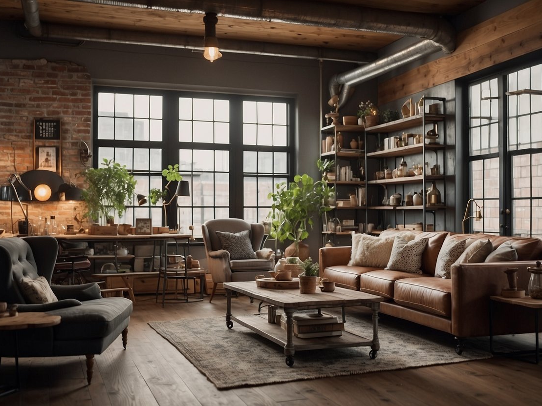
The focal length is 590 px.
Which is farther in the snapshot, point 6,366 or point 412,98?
point 412,98

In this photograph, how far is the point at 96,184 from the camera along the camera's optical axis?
7562mm

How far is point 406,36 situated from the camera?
8.21 metres

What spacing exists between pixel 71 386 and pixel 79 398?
30 centimetres

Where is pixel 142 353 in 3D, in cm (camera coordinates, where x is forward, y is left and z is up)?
(464, 101, -118)

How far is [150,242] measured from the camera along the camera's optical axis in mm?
8137

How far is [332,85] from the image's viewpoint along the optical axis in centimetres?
913

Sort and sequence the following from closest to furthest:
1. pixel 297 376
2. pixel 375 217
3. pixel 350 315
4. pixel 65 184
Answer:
pixel 297 376
pixel 350 315
pixel 65 184
pixel 375 217

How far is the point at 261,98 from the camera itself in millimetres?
9213

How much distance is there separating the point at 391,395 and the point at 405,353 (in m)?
1.06

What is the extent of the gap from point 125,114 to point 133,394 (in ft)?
18.8

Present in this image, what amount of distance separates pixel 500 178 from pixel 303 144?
336cm

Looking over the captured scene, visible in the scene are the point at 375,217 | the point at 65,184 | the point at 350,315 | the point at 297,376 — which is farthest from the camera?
the point at 375,217

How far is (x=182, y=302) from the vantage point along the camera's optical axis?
287 inches

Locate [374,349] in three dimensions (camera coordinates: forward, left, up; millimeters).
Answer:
(4378, -768, -1090)

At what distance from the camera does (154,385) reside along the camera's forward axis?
3.76m

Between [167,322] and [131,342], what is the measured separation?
861 millimetres

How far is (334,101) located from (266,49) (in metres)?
1.33

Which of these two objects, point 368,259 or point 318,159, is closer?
point 368,259

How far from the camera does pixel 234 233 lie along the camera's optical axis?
7.98 metres

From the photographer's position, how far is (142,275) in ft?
25.0

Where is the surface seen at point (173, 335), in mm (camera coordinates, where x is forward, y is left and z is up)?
(5217, 859, -1177)

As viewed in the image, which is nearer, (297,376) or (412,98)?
(297,376)
